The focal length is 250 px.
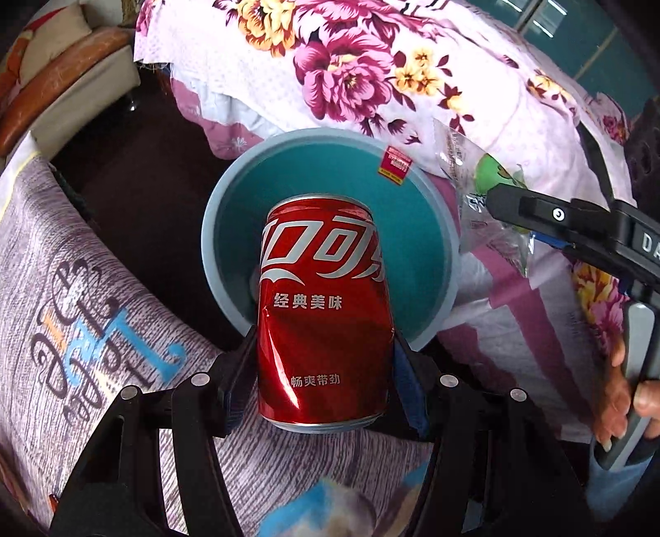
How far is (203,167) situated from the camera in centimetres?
72.7

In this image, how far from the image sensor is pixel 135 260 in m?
0.602

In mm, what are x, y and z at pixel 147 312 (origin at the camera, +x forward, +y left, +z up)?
(122, 103, -26)

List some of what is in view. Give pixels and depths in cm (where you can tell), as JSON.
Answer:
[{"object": "printed cushion", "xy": [83, 298]}, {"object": "flowered bedspread", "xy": [371, 74], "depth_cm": 18.7}, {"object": "bin", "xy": [420, 241], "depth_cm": 27.3}]

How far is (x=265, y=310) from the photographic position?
90mm

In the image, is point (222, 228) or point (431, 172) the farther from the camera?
point (431, 172)

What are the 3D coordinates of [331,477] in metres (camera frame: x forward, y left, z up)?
(0.110, -0.005, -0.120)

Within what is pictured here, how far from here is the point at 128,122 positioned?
0.709m

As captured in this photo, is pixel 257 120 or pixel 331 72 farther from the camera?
pixel 257 120

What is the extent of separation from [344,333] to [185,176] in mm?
834

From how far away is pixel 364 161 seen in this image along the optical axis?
0.265 m

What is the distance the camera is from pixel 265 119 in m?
0.341

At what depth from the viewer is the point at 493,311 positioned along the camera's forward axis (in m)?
0.311

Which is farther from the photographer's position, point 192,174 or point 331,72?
point 192,174

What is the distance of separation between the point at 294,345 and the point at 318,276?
1.03 inches

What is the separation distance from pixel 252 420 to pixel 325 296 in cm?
8.7

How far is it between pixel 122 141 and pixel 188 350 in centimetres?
106.6

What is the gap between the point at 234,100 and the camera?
13.31 inches
